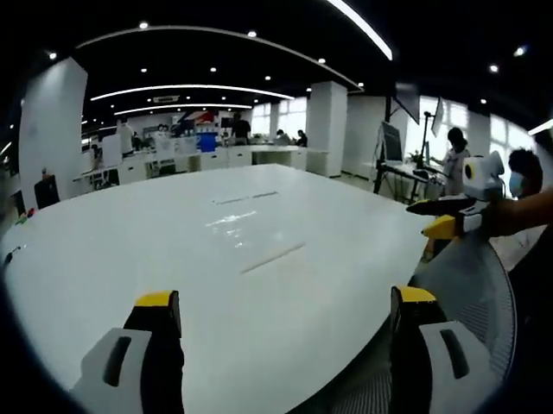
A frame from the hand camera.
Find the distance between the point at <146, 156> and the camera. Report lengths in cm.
194.2 centimeters
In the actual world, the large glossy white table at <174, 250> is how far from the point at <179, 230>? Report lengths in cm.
9.1 centimeters
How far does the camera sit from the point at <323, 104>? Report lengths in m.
4.304 meters
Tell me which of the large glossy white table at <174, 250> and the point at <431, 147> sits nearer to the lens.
The large glossy white table at <174, 250>
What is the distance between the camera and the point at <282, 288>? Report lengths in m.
0.284 meters
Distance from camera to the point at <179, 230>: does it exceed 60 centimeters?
Nope
